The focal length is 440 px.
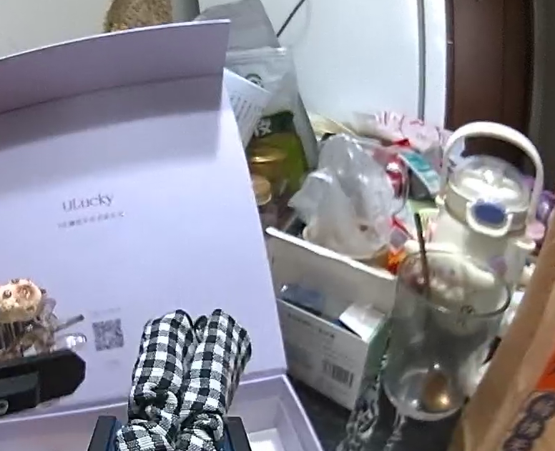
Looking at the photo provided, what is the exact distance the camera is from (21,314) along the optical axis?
14.0cm

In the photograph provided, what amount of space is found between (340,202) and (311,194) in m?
0.03

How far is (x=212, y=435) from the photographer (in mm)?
98

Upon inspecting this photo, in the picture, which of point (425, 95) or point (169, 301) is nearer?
point (169, 301)

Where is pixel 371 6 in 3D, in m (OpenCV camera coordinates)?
(0.204, -0.433, 0.782)

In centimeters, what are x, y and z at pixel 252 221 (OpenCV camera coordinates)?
(-1.6, -0.3, 29.7)

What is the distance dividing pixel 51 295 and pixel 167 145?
0.13 metres

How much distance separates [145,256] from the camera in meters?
0.27

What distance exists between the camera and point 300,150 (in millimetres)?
526

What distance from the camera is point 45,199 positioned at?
0.27 m

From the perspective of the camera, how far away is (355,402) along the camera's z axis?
31.6 cm

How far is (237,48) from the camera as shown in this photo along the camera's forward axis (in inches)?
18.32

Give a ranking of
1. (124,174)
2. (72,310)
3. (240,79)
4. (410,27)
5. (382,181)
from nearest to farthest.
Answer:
(72,310)
(124,174)
(382,181)
(240,79)
(410,27)

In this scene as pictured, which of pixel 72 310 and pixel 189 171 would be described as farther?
pixel 189 171

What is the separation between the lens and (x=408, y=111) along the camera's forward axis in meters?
0.86

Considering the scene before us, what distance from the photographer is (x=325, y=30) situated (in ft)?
2.69

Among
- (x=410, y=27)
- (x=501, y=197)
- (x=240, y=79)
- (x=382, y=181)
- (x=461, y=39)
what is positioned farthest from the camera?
(x=461, y=39)

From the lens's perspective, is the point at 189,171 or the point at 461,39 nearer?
the point at 189,171

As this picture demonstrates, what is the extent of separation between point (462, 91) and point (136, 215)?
3.66m

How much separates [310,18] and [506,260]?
653mm

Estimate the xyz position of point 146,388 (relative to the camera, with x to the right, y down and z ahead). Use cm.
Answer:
(-3.3, 4.2, 10.4)

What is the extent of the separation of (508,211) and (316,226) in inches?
6.61

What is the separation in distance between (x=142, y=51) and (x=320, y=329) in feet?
0.77
